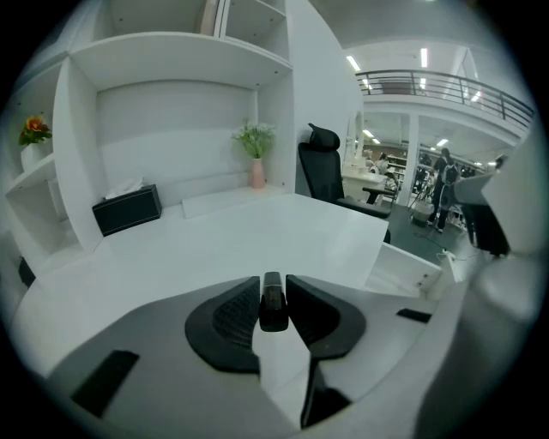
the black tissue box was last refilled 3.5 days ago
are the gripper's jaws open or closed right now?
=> they look nearly closed, with a small dark object between the tips.
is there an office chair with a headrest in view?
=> yes, there's a black one next to the desk.
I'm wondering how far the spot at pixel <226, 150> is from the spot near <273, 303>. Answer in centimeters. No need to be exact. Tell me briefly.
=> Looks like 60 cm.
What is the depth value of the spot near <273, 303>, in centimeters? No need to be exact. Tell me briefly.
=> About 10 cm from the camera.
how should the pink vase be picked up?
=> gently, keeping it upright
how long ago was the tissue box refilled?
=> it was refilled 3.5 days ago.
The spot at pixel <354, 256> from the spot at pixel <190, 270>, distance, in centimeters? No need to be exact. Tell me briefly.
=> Best guess: 26 cm.
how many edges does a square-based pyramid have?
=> eight edges
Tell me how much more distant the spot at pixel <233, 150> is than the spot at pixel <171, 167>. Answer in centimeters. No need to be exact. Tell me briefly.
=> Something like 14 cm.
